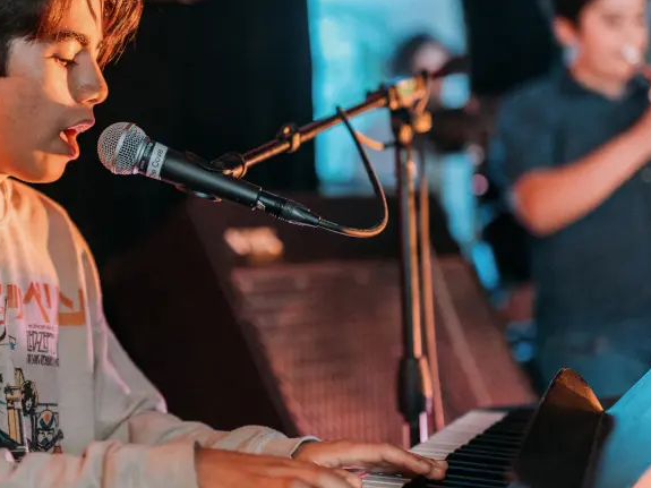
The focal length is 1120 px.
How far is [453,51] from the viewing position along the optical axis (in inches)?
174

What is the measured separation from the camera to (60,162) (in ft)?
5.21

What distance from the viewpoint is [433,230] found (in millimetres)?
3167

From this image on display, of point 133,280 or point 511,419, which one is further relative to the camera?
point 133,280

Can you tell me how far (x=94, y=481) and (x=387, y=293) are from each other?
1708 millimetres

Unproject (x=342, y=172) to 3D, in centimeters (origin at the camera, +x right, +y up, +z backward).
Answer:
(6, 26, -410)

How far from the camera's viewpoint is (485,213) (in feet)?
13.9

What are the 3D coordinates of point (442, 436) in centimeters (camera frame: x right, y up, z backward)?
(18, -30, -174)

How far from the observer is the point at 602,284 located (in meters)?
3.22

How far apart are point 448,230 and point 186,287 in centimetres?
94

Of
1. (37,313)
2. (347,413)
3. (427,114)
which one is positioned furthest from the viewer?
(347,413)

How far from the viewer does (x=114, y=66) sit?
2894 mm

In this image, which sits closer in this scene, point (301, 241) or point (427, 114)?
point (427, 114)

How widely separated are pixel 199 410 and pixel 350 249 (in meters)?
0.59

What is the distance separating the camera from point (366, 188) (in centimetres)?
412

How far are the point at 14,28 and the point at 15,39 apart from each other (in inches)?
0.6

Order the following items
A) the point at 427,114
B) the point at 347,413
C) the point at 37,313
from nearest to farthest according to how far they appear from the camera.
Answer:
the point at 37,313 → the point at 427,114 → the point at 347,413

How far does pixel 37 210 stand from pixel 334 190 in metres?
2.32

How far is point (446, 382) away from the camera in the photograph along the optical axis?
111 inches

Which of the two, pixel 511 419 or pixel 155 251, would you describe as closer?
pixel 511 419

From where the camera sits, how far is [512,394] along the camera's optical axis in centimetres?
296

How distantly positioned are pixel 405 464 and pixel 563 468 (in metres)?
0.20

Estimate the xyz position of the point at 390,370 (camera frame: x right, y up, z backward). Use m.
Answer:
(0.16, -0.31, -2.76)
